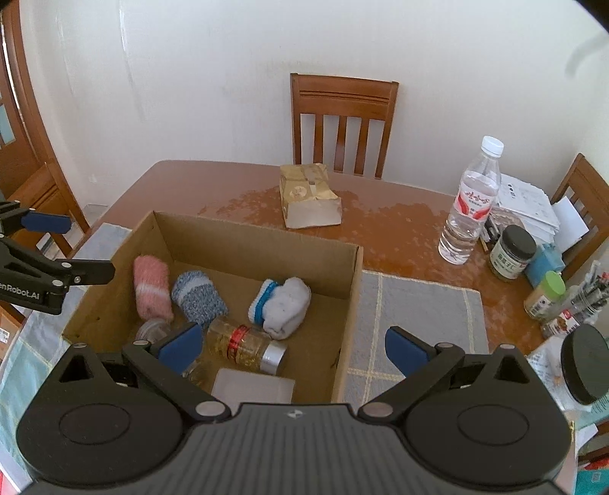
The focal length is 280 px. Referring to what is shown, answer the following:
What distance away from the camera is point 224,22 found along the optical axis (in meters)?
0.74

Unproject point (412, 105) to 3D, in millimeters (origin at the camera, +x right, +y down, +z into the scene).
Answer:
(425, -564, 850)

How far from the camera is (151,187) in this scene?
0.58 meters

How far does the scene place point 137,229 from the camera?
0.33 metres

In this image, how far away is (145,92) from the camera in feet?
3.26

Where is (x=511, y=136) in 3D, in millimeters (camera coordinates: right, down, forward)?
(853, -491, 789)

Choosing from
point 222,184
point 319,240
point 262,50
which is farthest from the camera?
point 262,50

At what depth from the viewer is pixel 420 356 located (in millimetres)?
93

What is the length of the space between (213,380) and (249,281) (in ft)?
0.49

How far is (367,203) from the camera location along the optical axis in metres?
0.53

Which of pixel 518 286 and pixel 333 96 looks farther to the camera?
pixel 333 96

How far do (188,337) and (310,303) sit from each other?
274mm

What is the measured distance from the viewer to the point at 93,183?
1.49 meters

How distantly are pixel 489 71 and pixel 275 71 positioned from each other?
794 mm

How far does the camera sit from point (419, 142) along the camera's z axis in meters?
0.95

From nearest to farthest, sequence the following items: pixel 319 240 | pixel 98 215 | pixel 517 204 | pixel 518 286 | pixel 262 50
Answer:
pixel 319 240, pixel 518 286, pixel 517 204, pixel 262 50, pixel 98 215

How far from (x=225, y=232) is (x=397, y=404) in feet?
1.02

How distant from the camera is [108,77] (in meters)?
0.93

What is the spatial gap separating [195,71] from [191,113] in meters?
0.20

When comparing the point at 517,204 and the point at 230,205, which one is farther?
the point at 517,204

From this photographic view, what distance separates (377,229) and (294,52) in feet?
2.53

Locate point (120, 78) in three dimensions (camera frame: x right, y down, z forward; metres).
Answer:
(-0.823, -0.861, 0.936)

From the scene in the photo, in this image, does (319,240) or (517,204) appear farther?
(517,204)
